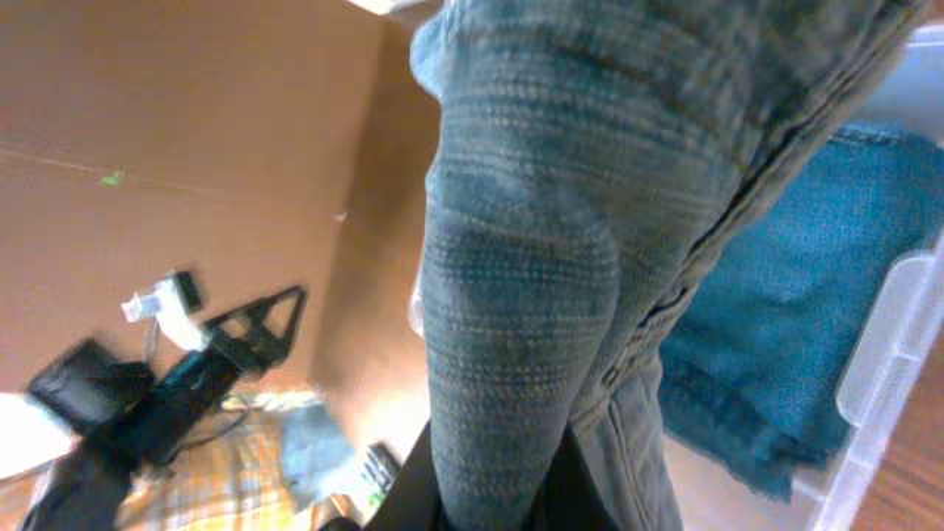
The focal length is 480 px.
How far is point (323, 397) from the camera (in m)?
1.004
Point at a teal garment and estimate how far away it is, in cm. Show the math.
Location: (758, 345)
Endpoints: (712, 457), (916, 135)
Apparent span = √((916 − 712)² + (457 − 135)²) = 381 px
Actual span ≈ 21.6 cm
Depth = focal length × actual span / apparent span = 480 × 21.6 / 381 = 27.2 cm
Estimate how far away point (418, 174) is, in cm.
80.5
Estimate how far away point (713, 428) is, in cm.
30.5
